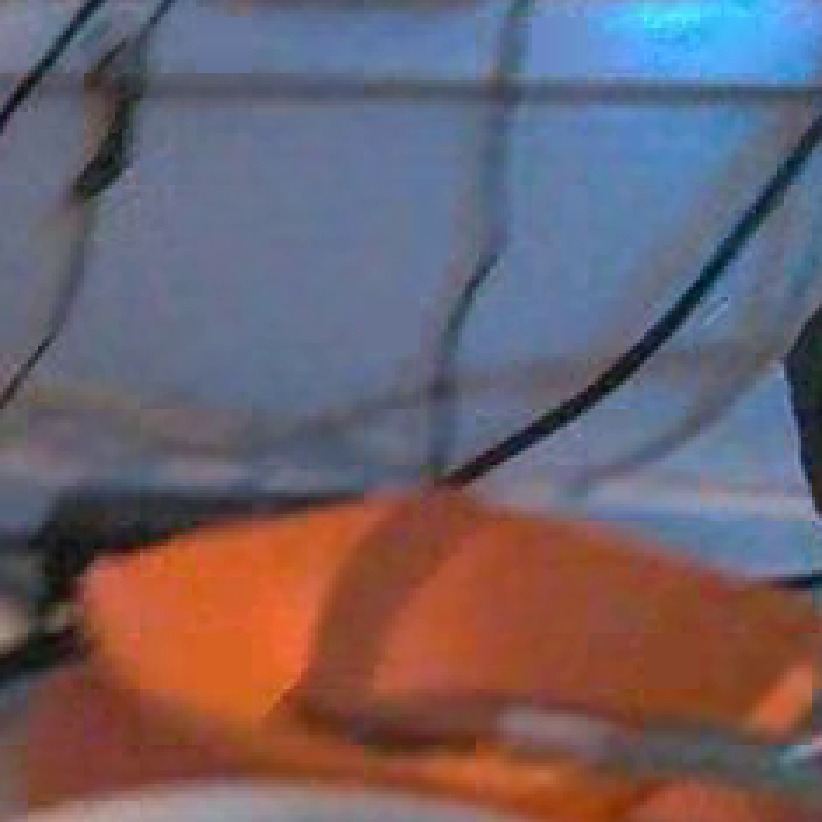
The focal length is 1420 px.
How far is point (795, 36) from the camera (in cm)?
50.7
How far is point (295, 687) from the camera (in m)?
0.42
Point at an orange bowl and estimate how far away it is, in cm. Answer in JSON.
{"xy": [428, 592], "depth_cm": 44.9}
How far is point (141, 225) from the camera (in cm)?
57.1
